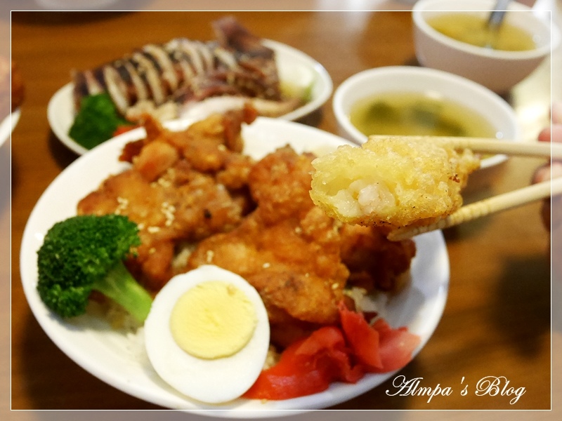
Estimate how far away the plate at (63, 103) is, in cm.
33.2
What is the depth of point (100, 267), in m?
0.152
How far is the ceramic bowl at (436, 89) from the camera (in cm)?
27.9
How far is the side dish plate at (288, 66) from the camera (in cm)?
33.2
